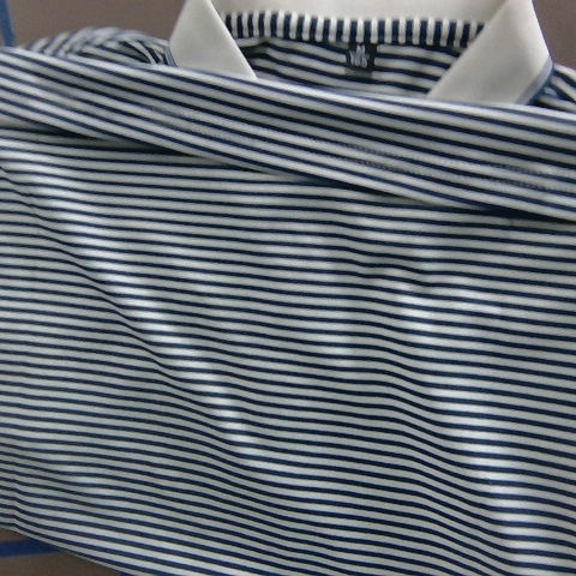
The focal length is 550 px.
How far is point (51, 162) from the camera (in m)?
0.306
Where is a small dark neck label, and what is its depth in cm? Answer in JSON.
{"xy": [360, 54], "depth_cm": 27.7}
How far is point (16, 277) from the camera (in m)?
0.321
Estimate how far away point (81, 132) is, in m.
0.300
